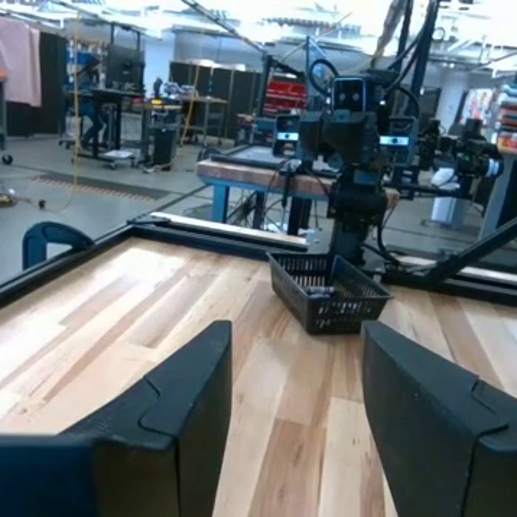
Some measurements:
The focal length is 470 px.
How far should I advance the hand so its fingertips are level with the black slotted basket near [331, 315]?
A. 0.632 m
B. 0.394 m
B
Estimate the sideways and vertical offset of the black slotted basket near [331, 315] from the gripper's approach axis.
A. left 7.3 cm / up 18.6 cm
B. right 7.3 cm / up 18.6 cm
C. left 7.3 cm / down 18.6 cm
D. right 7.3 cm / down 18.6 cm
D
